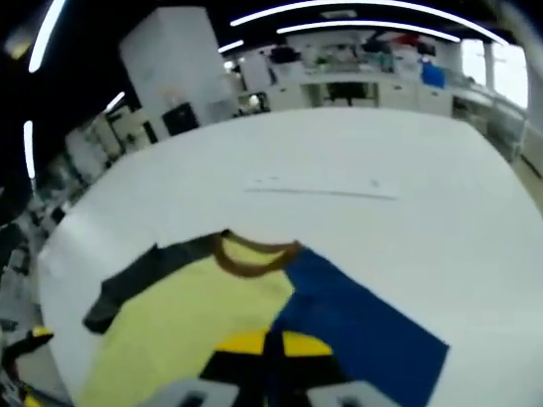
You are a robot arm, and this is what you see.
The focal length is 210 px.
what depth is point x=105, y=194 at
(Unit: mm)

844mm.

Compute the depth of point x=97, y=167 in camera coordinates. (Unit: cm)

390cm.

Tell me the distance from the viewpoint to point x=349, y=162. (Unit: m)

0.43m.

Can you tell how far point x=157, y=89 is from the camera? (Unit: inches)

88in.

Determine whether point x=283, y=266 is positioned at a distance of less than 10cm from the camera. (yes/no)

No.

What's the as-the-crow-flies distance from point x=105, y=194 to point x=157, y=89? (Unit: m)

2.16m.

